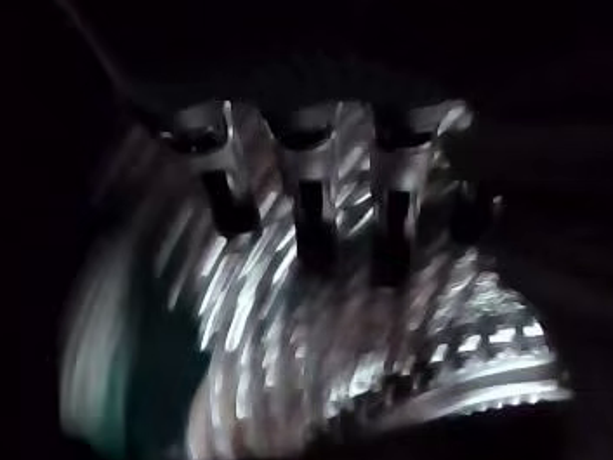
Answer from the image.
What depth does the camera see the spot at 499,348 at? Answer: 3 inches.
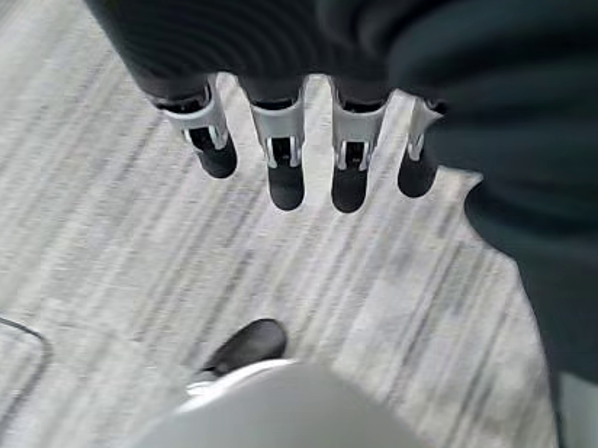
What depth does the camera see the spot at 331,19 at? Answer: 3 inches.
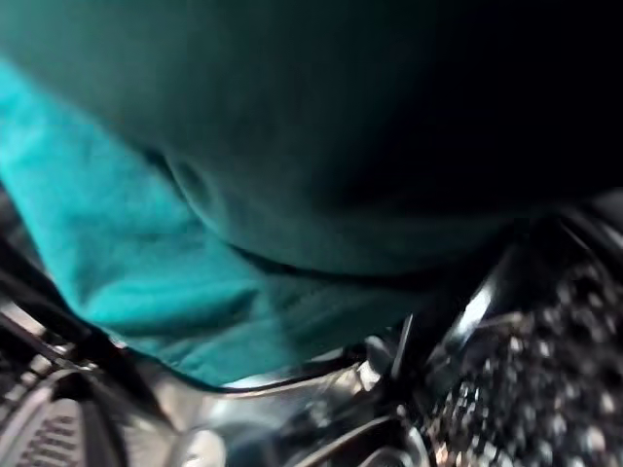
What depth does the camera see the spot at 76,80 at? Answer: 3 inches.
